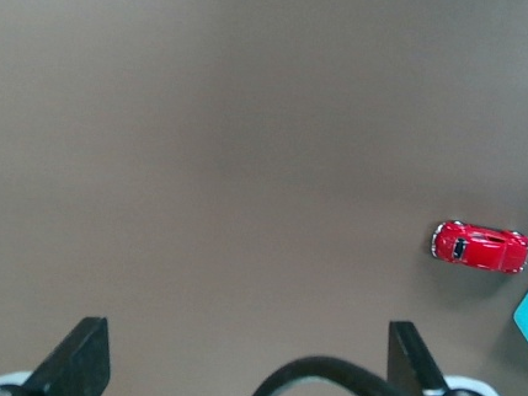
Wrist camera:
the toy @ column 480, row 247 sideways distance from gripper	right: 20 cm
the toy @ column 480, row 247 approach-axis distance ahead of gripper	29 cm
